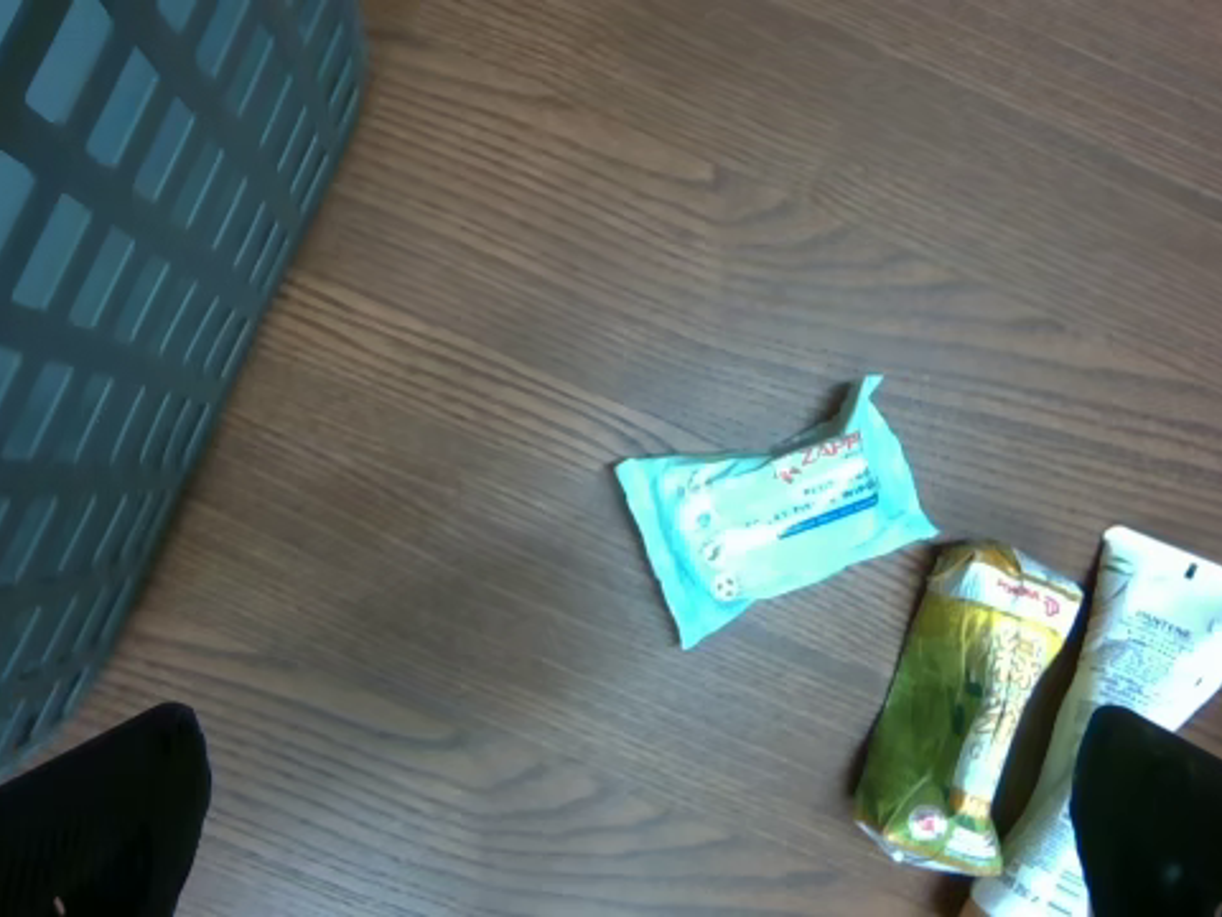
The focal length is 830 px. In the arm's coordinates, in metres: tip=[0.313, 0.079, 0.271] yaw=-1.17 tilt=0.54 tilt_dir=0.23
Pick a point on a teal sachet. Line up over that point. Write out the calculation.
Teal sachet: at (777, 505)
Going straight down, the gripper lands at: (560, 585)
Gap right in the image ~ 0.089 m
Gap up in the image ~ 0.036 m
Image right, in the arm's axes = (cos(yaw), sin(yaw)) = (cos(-1.17), sin(-1.17)) = (0.390, -0.921)
Image up, in the arm's axes = (-sin(yaw), cos(yaw)) = (0.921, 0.390)
Move = gap right * image right + gap up * image up = 0.089 * (0.390, -0.921) + 0.036 * (0.921, 0.390) = (0.068, -0.068) m
Target = tip + move = (0.313, 0.079) + (0.068, -0.068) = (0.381, 0.011) m
Distance to move = sqrt(0.068**2 + (-0.068)**2) = 0.096 m
Lined up already (within 0.02 m)? 0.096 >= 0.02, so no
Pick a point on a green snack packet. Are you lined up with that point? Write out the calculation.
Green snack packet: at (968, 701)
Going straight down, the gripper lands at: (560, 585)
Gap right in the image ~ 0.168 m
Gap up in the image ~ -0.044 m
Image right, in the arm's axes = (cos(yaw), sin(yaw)) = (cos(-1.17), sin(-1.17)) = (0.390, -0.921)
Image up, in the arm's axes = (-sin(yaw), cos(yaw)) = (0.921, 0.390)
Move = gap right * image right + gap up * image up = 0.168 * (0.390, -0.921) + (-0.044) * (0.921, 0.390) = (0.025, -0.172) m
Target = tip + move = (0.313, 0.079) + (0.025, -0.172) = (0.338, -0.093) m
Distance to move = sqrt(0.025**2 + (-0.172)**2) = 0.174 m
Lined up (within 0.02 m)? 0.174 >= 0.02, so no
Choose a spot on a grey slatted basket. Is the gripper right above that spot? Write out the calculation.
Grey slatted basket: at (16, 332)
Going straight down, the gripper lands at: (560, 585)
Gap right in the image ~ -0.128 m
Gap up in the image ~ 0.068 m
Image right, in the arm's axes = (cos(yaw), sin(yaw)) = (cos(-1.17), sin(-1.17)) = (0.390, -0.921)
Image up, in the arm's axes = (-sin(yaw), cos(yaw)) = (0.921, 0.390)
Move = gap right * image right + gap up * image up = -0.128 * (0.390, -0.921) + 0.068 * (0.921, 0.390) = (0.013, 0.144) m
Target = tip + move = (0.313, 0.079) + (0.013, 0.144) = (0.326, 0.223) m
Distance to move = sqrt(0.013**2 + 0.144**2) = 0.145 m
Lined up (within 0.02 m)? 0.145 >= 0.02, so no
